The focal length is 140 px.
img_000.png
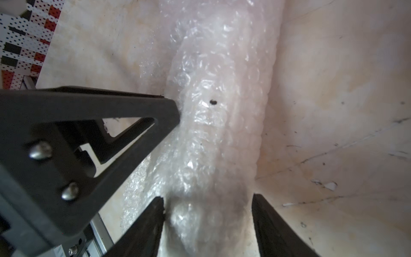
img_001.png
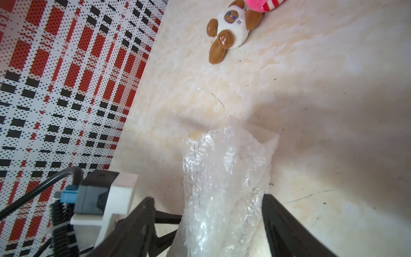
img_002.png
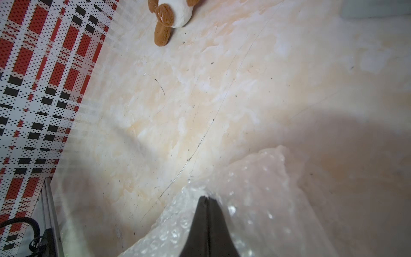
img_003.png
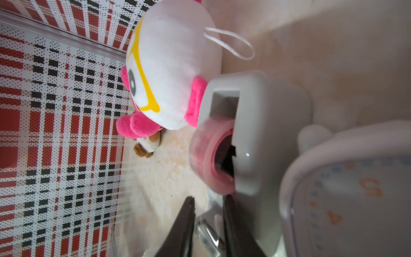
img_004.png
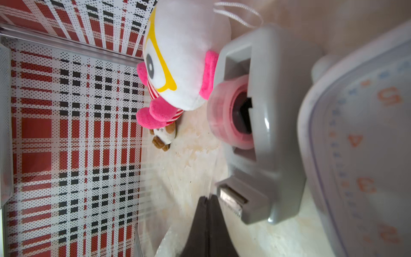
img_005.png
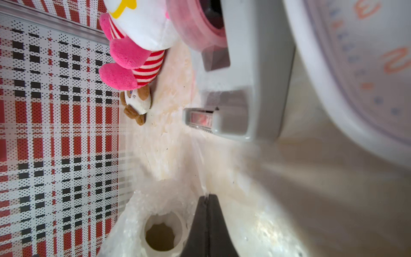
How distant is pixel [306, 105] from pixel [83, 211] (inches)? Approximately 33.6in.
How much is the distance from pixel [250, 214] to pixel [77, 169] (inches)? About 29.0in.
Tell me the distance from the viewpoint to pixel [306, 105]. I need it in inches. 3.0in or so.
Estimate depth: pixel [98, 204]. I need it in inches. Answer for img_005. It's roughly 25.0in from the lens.
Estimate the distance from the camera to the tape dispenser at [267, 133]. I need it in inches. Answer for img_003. 2.7in or so.
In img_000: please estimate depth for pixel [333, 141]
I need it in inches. Pixel [333, 141] sits about 4.2in away.
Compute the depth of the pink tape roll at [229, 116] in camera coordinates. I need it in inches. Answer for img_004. Somewhere near 3.2in.
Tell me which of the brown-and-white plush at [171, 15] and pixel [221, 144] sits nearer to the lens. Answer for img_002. Pretty sure it's pixel [221, 144].
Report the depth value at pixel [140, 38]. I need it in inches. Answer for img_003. I'd say 4.5in.
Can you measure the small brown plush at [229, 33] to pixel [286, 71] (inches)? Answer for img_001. Roughly 4.3in in a straight line.
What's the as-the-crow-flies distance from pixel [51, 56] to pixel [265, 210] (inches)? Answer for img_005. My estimate is 30.5in.
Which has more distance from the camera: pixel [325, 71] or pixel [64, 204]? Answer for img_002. Pixel [64, 204] is further.
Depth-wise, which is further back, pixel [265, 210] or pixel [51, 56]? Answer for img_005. Pixel [51, 56] is more distant.
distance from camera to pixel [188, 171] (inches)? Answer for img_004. Roughly 9.8in.
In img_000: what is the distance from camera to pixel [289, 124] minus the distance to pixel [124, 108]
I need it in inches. The gap is 1.4in.
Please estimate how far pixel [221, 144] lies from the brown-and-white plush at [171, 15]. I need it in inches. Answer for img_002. Around 7.4in, point to point.
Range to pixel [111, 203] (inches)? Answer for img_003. 26.8in from the camera.
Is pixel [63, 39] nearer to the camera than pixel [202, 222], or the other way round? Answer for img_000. Pixel [202, 222] is closest.
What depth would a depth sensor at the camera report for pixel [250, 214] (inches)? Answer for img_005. 4.1in or so.
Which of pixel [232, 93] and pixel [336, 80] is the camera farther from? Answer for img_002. The farther one is pixel [232, 93].
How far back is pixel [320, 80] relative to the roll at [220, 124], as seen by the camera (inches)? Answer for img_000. About 0.8in.
